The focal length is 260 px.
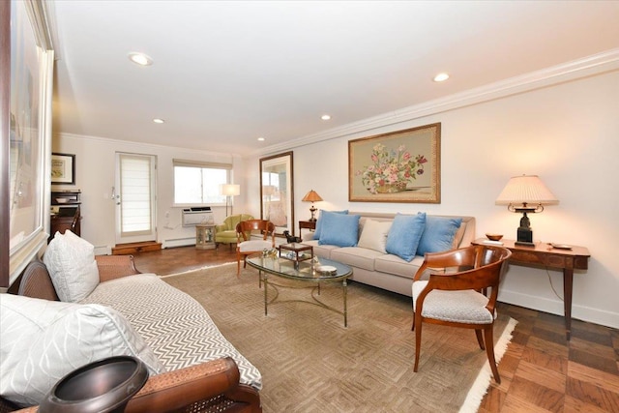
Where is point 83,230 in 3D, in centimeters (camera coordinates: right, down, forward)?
(-439, 47, 512)

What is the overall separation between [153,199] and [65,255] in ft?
15.4

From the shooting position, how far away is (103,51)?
217 cm

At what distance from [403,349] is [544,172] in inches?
89.8

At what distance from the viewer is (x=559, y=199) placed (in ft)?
8.46

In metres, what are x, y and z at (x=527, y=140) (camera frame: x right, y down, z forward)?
(2.27, -0.68, 2.74)

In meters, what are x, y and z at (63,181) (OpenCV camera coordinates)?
(-4.52, -0.46, 4.84)

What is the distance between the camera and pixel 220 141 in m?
5.50

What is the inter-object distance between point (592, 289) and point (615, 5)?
2.28 metres

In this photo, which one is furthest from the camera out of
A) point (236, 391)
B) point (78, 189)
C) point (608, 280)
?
point (78, 189)

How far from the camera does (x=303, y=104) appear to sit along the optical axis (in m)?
3.39

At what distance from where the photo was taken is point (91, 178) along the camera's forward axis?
5.16 m

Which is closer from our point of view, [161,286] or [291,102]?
[161,286]

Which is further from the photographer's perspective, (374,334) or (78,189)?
(78,189)

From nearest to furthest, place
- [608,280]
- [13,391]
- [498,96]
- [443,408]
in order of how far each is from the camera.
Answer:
1. [13,391]
2. [443,408]
3. [608,280]
4. [498,96]

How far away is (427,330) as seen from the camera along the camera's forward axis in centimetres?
231

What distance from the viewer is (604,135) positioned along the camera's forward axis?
2346mm

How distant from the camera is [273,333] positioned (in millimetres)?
2234

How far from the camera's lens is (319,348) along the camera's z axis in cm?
201

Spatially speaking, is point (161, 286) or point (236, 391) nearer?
point (236, 391)

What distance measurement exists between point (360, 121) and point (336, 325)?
3007 millimetres

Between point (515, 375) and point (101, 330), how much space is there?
2293 mm

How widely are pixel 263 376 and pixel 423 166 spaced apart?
3048mm
